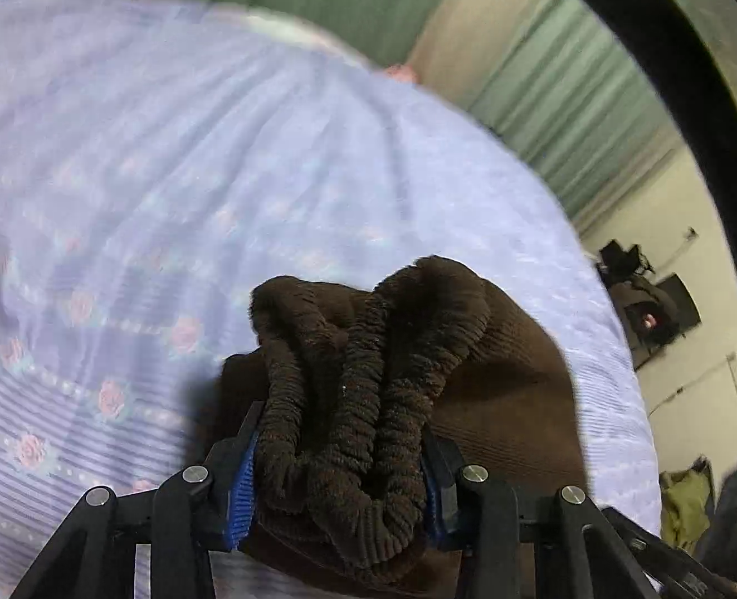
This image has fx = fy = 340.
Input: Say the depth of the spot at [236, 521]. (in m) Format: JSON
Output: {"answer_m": 0.061}
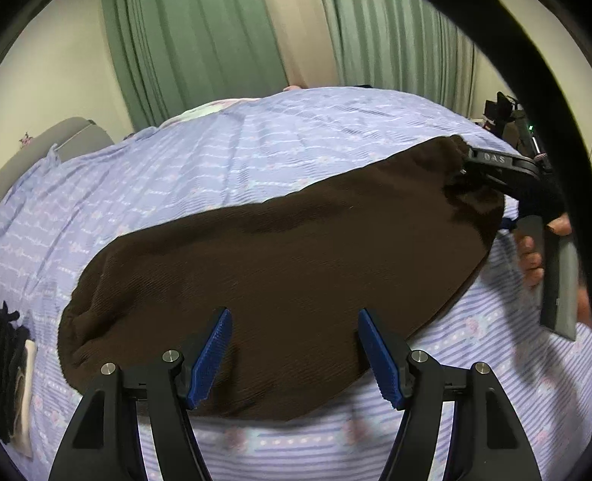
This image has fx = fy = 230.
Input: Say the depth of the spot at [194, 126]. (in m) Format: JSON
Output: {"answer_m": 0.785}
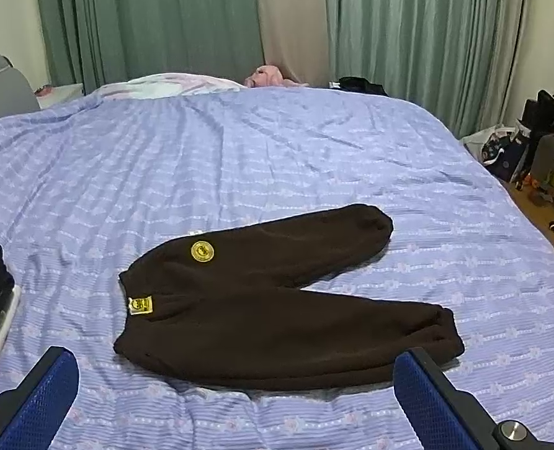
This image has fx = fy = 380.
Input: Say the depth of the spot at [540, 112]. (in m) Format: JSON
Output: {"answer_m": 2.004}
